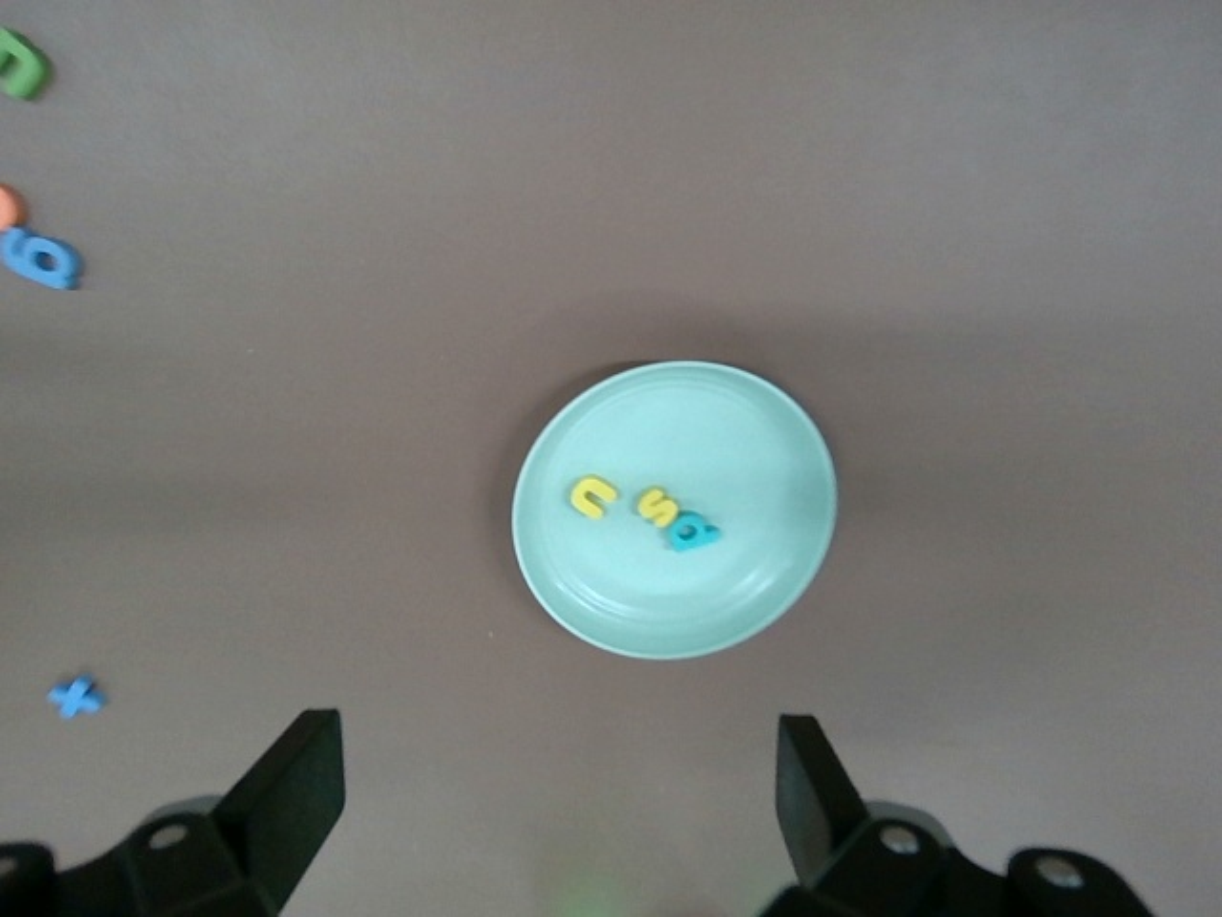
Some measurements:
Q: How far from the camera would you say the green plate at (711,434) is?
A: Approximately 45.4 cm.
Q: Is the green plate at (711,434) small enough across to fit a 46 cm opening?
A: Yes.
